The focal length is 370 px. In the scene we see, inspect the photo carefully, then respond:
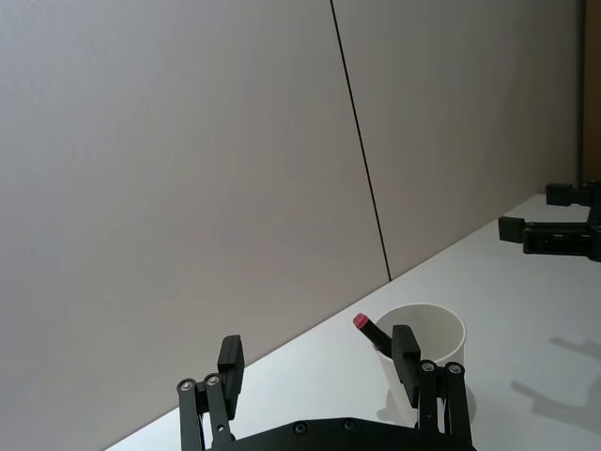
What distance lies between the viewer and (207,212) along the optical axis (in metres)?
0.462

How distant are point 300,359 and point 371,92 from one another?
1.310ft

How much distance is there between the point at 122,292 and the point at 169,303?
57 millimetres

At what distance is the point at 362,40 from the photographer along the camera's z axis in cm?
52.3

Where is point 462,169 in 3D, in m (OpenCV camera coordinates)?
(0.294, -0.092, 0.675)

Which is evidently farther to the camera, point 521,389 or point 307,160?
point 307,160

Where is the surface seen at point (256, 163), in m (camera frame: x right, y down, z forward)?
(-0.059, -0.073, 0.483)

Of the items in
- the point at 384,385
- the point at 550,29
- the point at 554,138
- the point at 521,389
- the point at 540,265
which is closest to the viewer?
the point at 521,389

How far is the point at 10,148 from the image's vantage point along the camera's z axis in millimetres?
355

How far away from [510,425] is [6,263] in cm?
52.7

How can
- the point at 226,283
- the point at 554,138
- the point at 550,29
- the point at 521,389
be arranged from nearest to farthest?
the point at 521,389
the point at 226,283
the point at 550,29
the point at 554,138

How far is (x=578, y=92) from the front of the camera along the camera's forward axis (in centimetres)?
80.6

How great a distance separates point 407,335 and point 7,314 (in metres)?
0.412

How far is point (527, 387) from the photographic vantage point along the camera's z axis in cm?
39.1

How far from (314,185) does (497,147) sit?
1.351 feet

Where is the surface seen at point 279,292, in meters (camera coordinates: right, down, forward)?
(-0.033, 0.105, 0.536)

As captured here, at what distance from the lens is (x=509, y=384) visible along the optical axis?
15.70 inches

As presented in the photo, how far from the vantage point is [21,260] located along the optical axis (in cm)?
37.6

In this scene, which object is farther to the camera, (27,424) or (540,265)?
(540,265)

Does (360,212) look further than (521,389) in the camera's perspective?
Yes

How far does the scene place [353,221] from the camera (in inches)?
22.75

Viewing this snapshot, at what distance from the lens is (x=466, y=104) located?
2.124 ft

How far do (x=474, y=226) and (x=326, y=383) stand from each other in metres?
0.448
